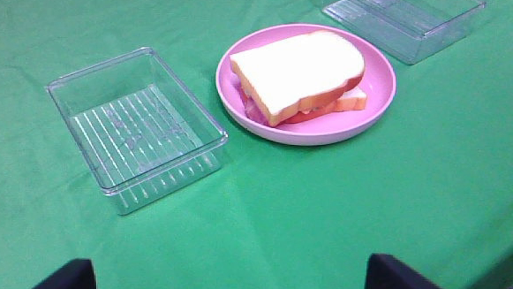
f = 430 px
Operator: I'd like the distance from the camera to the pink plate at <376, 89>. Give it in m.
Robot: 0.525 m
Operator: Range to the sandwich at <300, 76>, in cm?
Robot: 49.1 cm
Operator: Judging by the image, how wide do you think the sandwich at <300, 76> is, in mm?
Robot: 143 mm
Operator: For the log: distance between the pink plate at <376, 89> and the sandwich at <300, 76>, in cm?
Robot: 10.2 cm
